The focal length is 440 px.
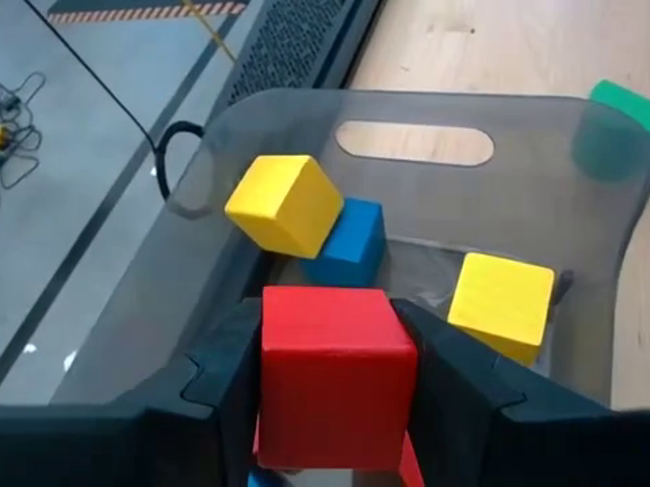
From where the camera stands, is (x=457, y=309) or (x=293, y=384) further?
(x=457, y=309)

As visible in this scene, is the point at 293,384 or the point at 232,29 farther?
the point at 232,29

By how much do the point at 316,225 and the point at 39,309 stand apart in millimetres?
1497

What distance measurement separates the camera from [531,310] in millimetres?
152

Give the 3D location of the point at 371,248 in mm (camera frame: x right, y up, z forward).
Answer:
(19, -2, 190)

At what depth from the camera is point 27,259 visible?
4.842ft

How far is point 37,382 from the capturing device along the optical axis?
1190 millimetres

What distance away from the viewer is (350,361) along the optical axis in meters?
0.080

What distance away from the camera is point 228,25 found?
6.835ft

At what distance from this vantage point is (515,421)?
5.7cm

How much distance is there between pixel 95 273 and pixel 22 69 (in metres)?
1.683

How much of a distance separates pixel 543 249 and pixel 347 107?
0.313 feet

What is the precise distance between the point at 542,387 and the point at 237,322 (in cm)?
5.5

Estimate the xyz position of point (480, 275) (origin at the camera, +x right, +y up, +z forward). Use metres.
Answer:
(0.055, -0.011, 0.163)

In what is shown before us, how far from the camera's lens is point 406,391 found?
0.274ft

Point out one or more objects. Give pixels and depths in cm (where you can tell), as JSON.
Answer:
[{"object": "red block", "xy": [336, 372], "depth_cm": 8.0}, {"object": "grey bin", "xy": [611, 257]}, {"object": "blue block", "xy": [352, 244], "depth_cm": 18.3}]

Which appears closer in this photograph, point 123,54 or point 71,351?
point 71,351

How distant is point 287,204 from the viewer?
0.526ft
